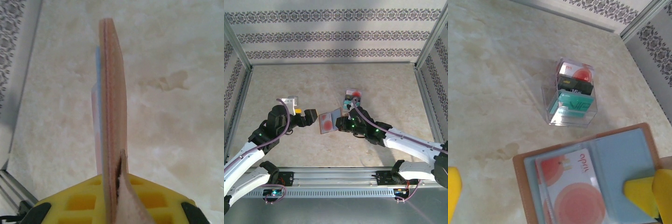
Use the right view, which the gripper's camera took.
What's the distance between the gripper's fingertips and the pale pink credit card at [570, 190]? approx. 4.7 in
